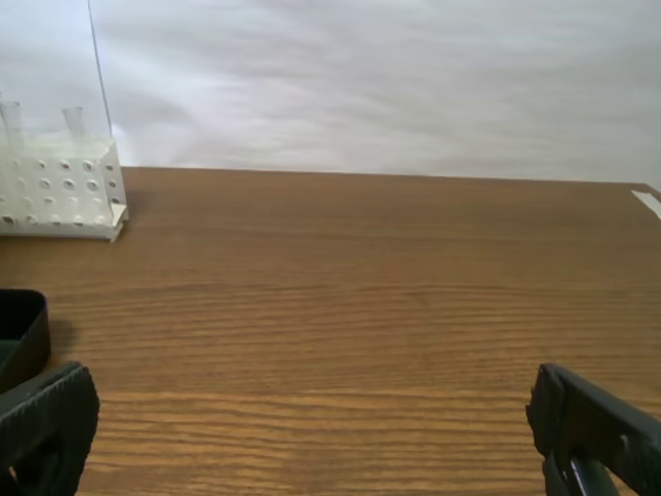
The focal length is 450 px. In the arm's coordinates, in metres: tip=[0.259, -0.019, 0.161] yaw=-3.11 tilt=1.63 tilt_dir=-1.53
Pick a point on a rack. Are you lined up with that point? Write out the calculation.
Rack: pixel (13, 186)
Spot straight below the gripper: below the image
Gap right in the image ≈ -0.293 m
Gap up in the image ≈ 0.295 m
Image right, in the arm's axes = (cos(yaw), sin(yaw)) = (cos(-3.11), sin(-3.11)) = (-1.000, -0.032)
Image up, in the arm's axes = (-sin(yaw), cos(yaw)) = (0.032, -1.000)
Move = gap right · image right + gap up · image up = -0.293 · (-1.000, -0.032) + 0.295 · (0.032, -1.000) = (0.302, -0.286) m
Goal = tip + move = (0.259, -0.019) + (0.302, -0.286) = (0.561, -0.305) m
Length of the move = √(0.302² + (-0.286)²) = 0.416 m
Lined up (within 0.02 m)? 0.416 ≥ 0.02, so no
